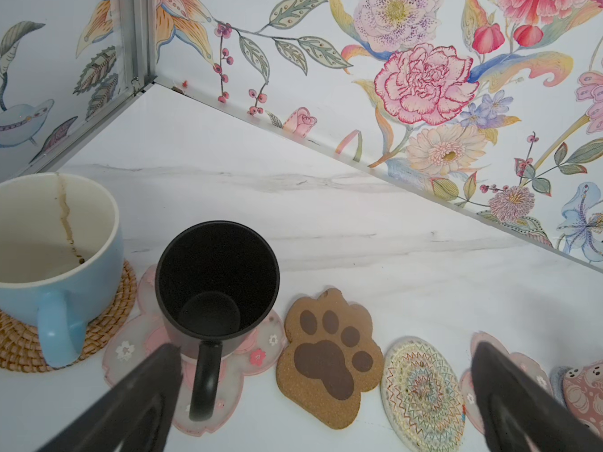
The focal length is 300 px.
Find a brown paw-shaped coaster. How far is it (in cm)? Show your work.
Location: (332, 362)
Endpoints: (295, 402), (362, 307)
Apparent size = sqrt((362 - 295)**2 + (402 - 307)**2) = 116 px
Physical size ~ 12.0 cm
Distance from the camera = focal length * physical size / apparent size = 300 * 12.0 / 116 = 31.0 cm
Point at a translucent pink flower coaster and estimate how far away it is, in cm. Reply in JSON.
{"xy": [141, 336], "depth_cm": 26.8}
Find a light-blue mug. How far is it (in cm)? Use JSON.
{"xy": [34, 239], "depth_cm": 23.8}
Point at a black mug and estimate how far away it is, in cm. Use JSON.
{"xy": [216, 273], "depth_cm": 28.6}
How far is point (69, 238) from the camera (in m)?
0.260
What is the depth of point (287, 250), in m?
0.383
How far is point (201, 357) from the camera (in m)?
0.199
